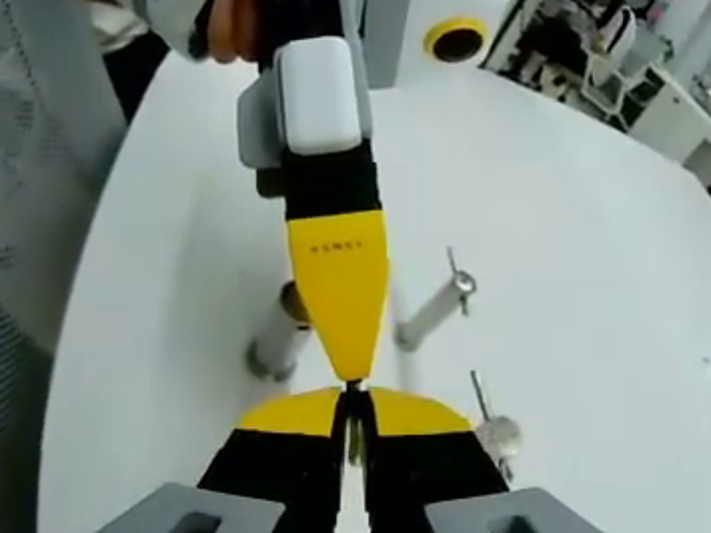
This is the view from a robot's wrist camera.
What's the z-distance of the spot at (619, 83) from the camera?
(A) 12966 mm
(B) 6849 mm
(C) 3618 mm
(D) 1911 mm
D
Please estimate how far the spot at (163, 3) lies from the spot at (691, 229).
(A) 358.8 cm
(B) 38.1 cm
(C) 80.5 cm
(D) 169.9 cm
C
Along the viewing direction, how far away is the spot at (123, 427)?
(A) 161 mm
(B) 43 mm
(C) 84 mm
A
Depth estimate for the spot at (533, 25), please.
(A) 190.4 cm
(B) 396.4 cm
A
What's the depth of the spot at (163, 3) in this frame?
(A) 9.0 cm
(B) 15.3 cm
B
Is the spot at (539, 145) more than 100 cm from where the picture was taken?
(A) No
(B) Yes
A
